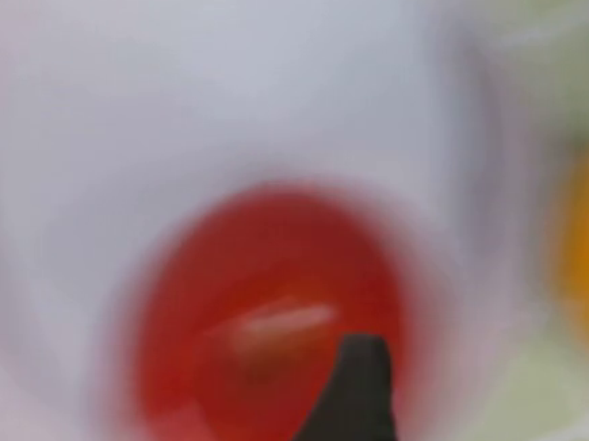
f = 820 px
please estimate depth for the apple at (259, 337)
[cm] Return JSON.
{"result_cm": 25.3}
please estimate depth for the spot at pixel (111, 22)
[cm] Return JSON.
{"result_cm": 24.7}
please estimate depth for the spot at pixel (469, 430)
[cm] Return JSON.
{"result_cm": 25.7}
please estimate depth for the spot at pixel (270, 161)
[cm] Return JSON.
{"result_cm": 25.0}
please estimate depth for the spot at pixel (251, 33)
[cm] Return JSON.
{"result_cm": 24.5}
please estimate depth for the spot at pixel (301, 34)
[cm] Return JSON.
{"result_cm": 24.4}
